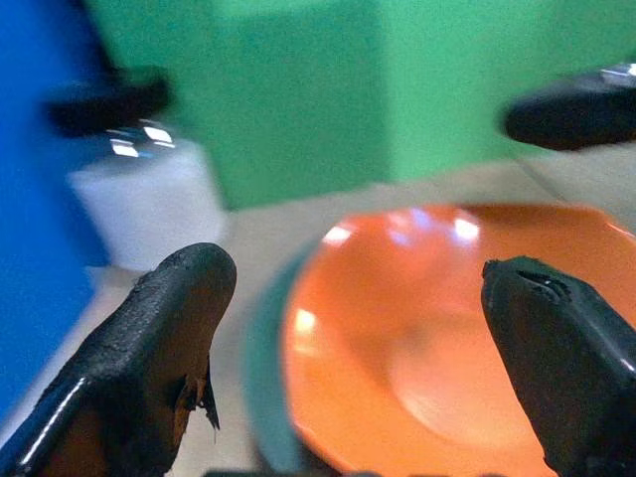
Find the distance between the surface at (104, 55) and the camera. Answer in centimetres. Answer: 38 cm.
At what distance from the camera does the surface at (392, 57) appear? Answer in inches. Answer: Approximately 14 in.
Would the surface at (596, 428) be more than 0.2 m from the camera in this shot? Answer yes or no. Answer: no
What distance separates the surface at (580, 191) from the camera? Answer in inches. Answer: It's about 15 in away.
